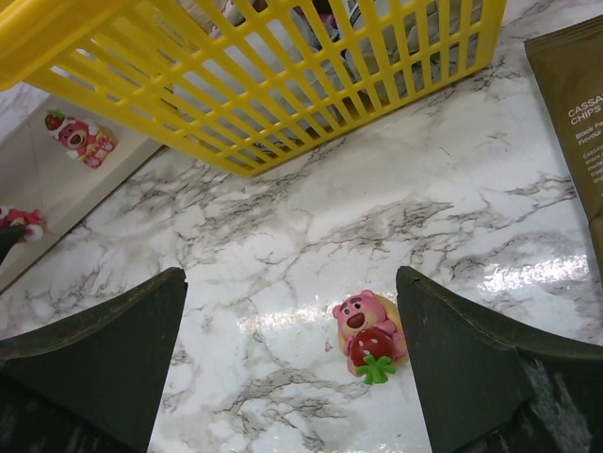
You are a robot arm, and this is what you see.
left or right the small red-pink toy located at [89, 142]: Left
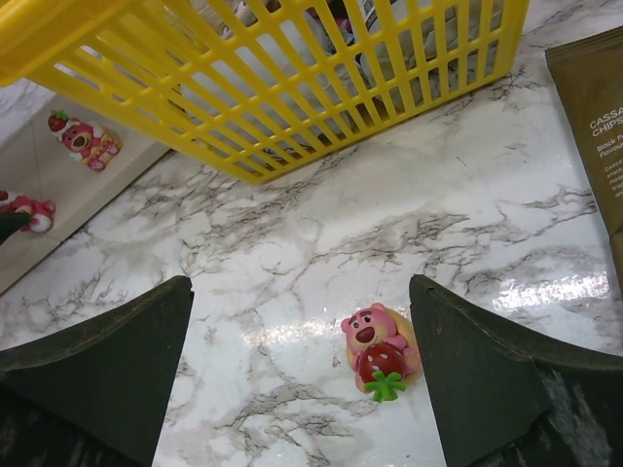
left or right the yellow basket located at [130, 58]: Left
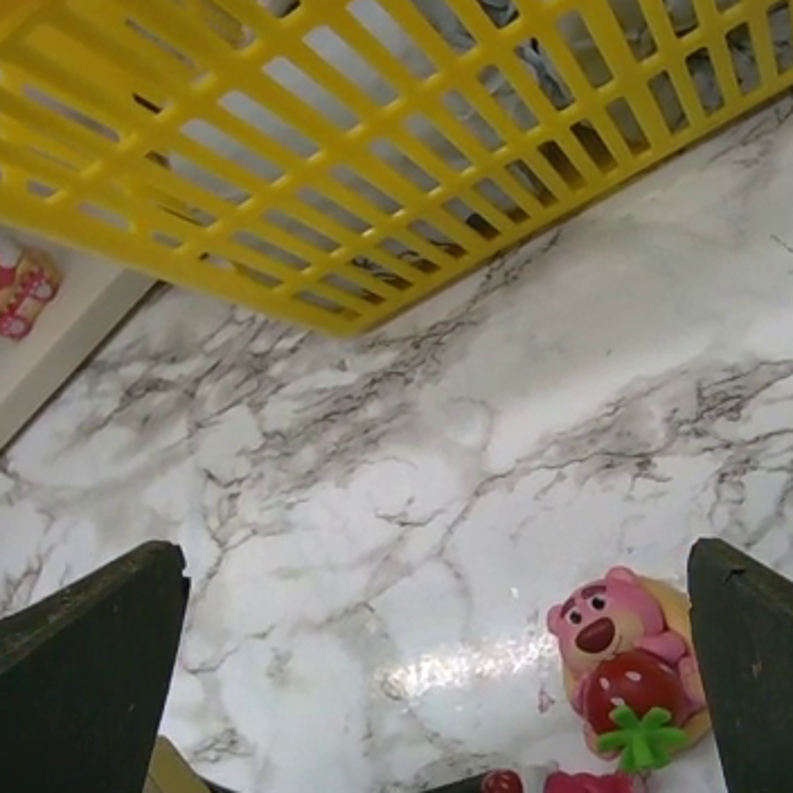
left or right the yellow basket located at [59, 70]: Left
